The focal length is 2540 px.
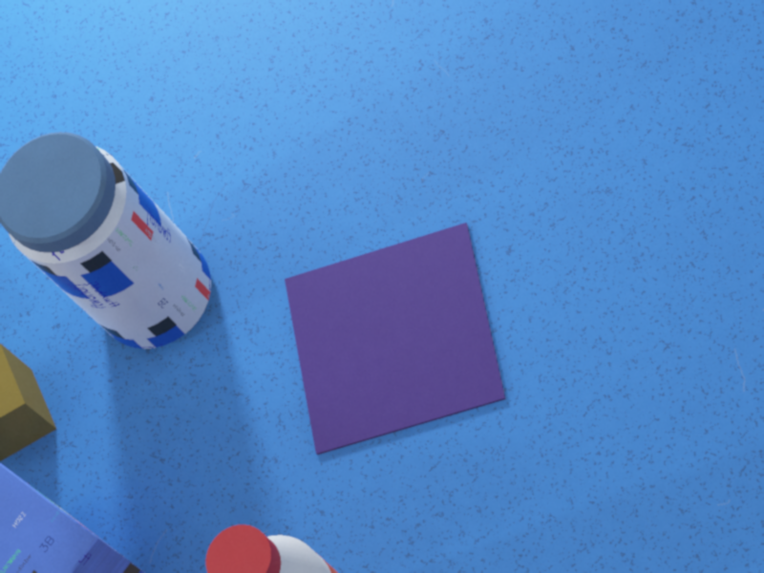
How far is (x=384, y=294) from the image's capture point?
50.59 inches

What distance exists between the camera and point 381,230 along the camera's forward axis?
130.3cm

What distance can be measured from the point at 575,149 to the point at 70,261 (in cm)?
26.4

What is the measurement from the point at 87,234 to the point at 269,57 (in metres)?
0.21

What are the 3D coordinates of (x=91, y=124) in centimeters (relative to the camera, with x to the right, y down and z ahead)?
(-15.9, -8.8, 138.4)

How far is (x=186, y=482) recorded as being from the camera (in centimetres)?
128.1

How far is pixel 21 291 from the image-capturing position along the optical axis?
1.36 metres

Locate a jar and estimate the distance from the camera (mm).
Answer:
[102, 240], 1209 mm

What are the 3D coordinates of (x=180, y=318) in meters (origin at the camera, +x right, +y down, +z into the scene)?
(-0.103, 0.016, 1.295)

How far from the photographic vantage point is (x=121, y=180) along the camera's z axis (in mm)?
1219

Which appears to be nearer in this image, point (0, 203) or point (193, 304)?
point (0, 203)

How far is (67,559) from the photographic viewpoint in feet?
3.93

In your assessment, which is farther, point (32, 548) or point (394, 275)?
point (394, 275)

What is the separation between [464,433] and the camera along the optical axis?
1244 mm

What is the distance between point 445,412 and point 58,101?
30.4cm

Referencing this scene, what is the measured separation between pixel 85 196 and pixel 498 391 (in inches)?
8.79

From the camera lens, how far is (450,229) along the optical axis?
1.29 m
